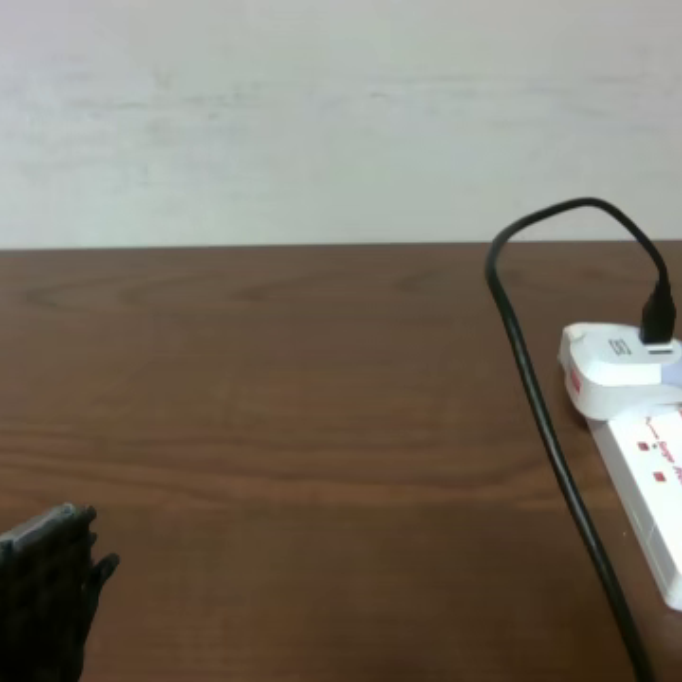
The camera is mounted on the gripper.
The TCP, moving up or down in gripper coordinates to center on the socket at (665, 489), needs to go 0.116 meters down.
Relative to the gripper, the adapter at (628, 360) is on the right.
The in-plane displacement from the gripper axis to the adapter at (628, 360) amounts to 0.130 meters right and 0.078 meters down.
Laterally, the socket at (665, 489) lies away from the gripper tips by 0.133 meters right.
